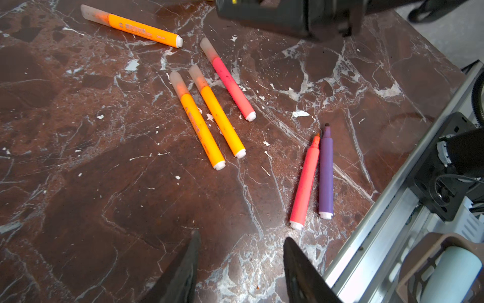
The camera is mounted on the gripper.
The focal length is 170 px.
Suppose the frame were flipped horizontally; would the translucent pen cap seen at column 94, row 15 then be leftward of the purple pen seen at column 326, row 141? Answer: no
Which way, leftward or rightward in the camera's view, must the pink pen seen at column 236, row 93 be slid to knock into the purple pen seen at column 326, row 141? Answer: rightward
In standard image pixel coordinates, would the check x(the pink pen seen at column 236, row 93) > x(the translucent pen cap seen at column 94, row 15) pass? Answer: yes
